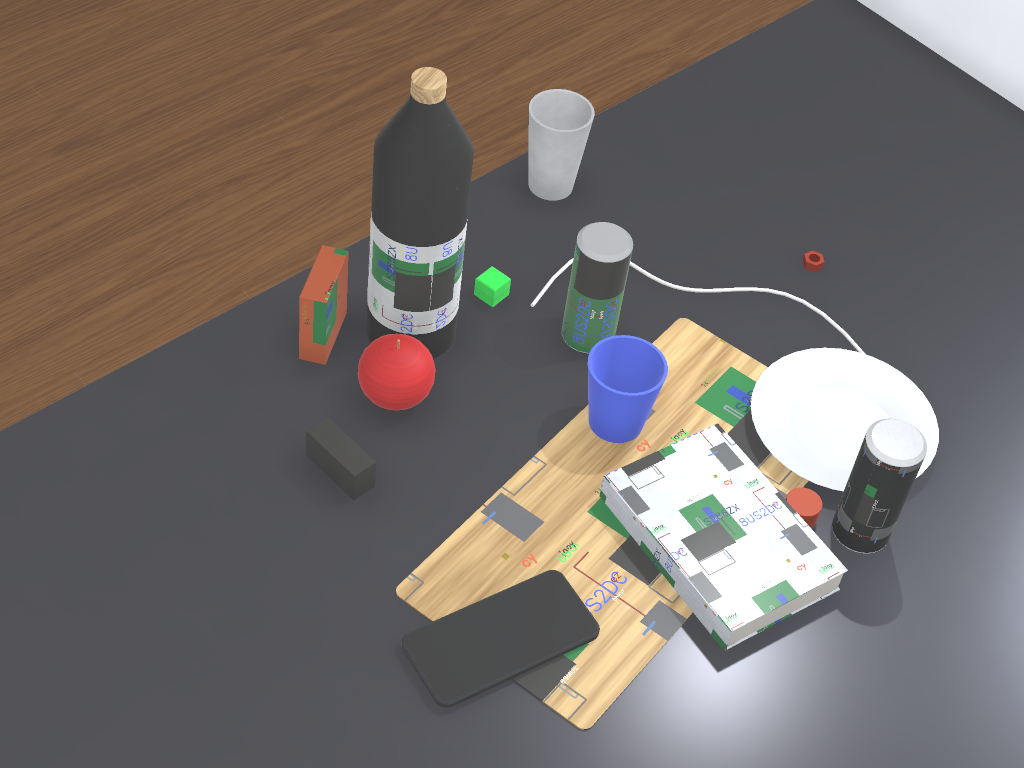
At what distance from the camera does pixel <929, 141> appear? Roughly is fine.
2.0 m

How far does the cylinder @ <805, 504> lie from the point of view of this shot? Roughly is fine.
1.6 m

Quick one: depth of pixel <638, 530>? Roughly is fine.
1.5 m

What's the depth of the phone @ <499, 638> in this frame? Roughly is fine.
1.5 m

Okay, the plate @ <833, 410> versus pixel <29, 328>: which one's closer to the camera?
the plate @ <833, 410>

what's the real distance the book @ <722, 535> to the plate @ <833, 410>
Roughly is fine.
0.2 m

Is the book @ <722, 535> out past 4 m from the camera?
no

